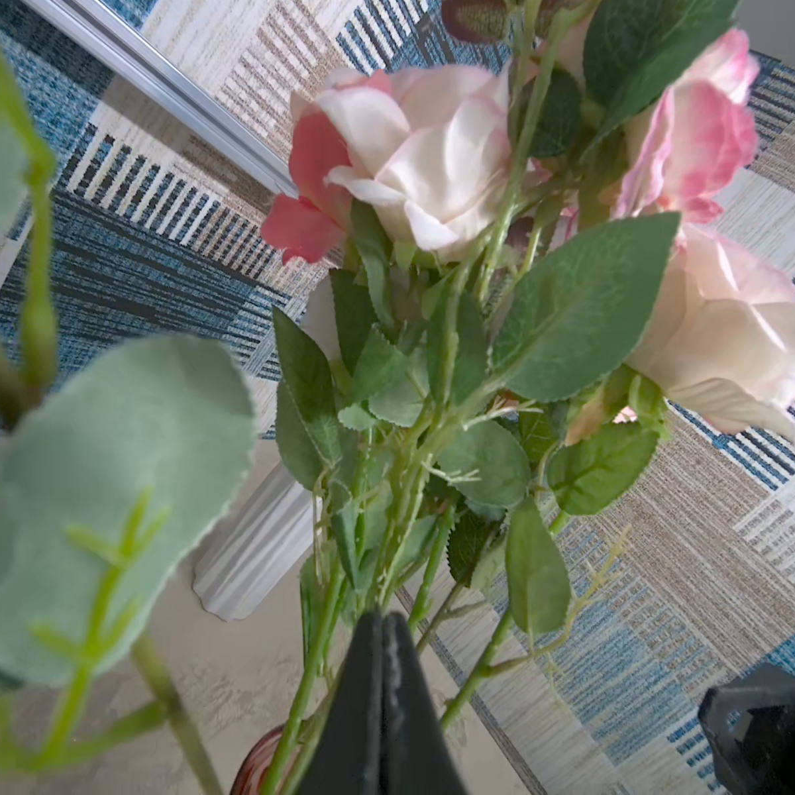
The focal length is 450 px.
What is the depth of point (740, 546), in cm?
57.3
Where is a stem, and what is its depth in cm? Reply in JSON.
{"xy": [319, 647], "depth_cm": 17.3}
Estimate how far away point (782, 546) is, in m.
0.552
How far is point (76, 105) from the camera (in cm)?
35.7
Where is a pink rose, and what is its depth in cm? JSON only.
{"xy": [730, 346], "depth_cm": 14.1}
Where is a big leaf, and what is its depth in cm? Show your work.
Location: (584, 299)
Opposite edges: (525, 276), (647, 322)
Span in the image = sqrt((647 - 525)**2 + (322 - 276)**2) = 130 px
Real span ~ 3.1 cm
Depth = focal length * real span / span in the image = 450 * 3.1 / 130 = 10.7 cm
